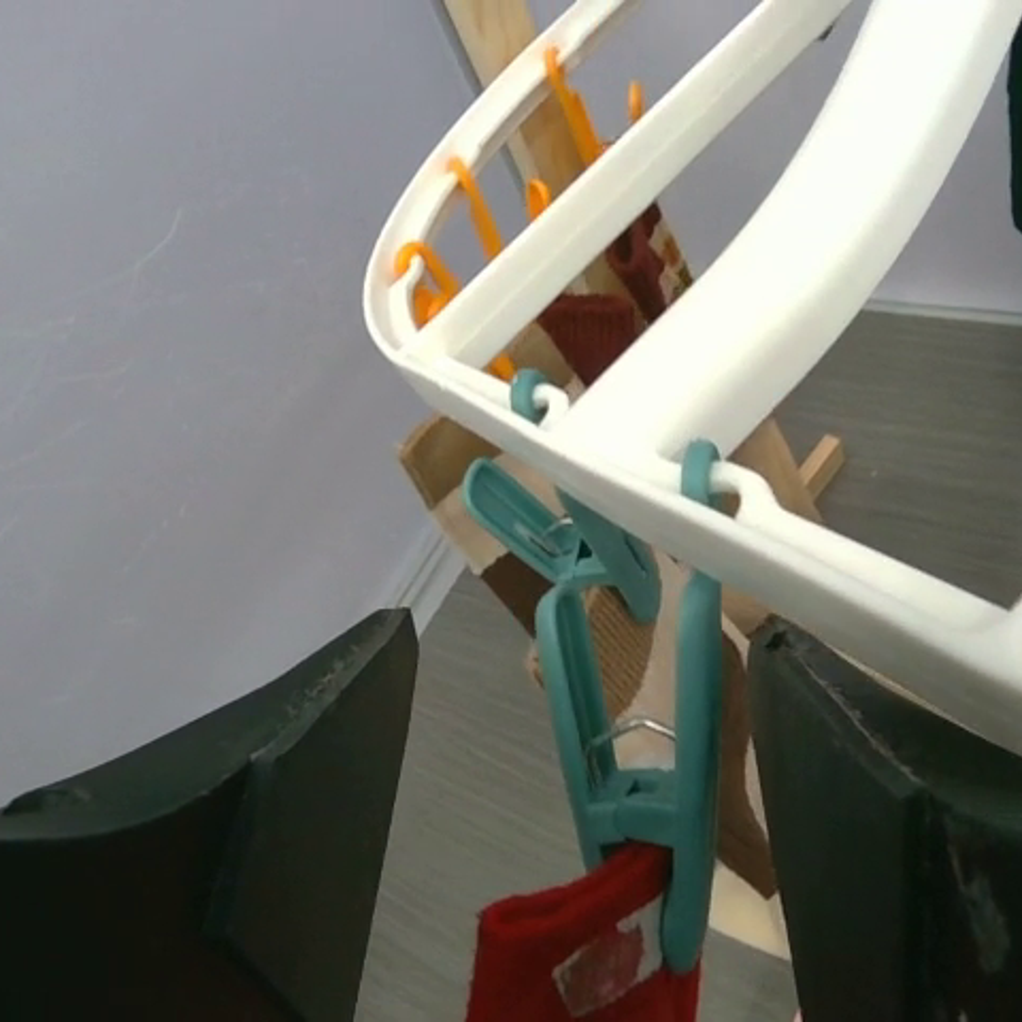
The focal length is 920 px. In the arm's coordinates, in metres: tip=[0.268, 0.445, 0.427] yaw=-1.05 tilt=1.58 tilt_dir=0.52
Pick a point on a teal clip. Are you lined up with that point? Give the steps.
Teal clip: pixel (650, 808)
Going straight down, the gripper lands at: (572, 634)
Offset right in the image ≈ 0.012 m
Offset up in the image ≈ -0.031 m
Image right, in the arm's axes = (cos(yaw), sin(yaw)) = (cos(-1.05), sin(-1.05)) = (0.498, -0.867)
Image up, in the arm's axes = (-sin(yaw), cos(yaw)) = (0.867, 0.498)
Move = offset right × image right + offset up × image up = 0.012 × (0.498, -0.867) + (-0.031) × (0.867, 0.498) = (-0.021, -0.026) m
New position = tip + move = (0.268, 0.445) + (-0.021, -0.026) = (0.247, 0.419) m
Distance to move = √((-0.021)² + (-0.026)²) = 0.033 m
Lined up (within 0.02 m)? 0.033 ≥ 0.02, so no
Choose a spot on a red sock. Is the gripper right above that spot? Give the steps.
Red sock: pixel (567, 937)
Going straight down, the gripper lands at: (572, 634)
Offset right in the image ≈ 0.003 m
Offset up in the image ≈ -0.049 m
Image right, in the arm's axes = (cos(yaw), sin(yaw)) = (cos(-1.05), sin(-1.05)) = (0.498, -0.867)
Image up, in the arm's axes = (-sin(yaw), cos(yaw)) = (0.867, 0.498)
Move = offset right × image right + offset up × image up = 0.003 × (0.498, -0.867) + (-0.049) × (0.867, 0.498) = (-0.041, -0.027) m
New position = tip + move = (0.268, 0.445) + (-0.041, -0.027) = (0.227, 0.418) m
Distance to move = √((-0.041)² + (-0.027)²) = 0.049 m
Lined up (within 0.02 m)? 0.049 ≥ 0.02, so no
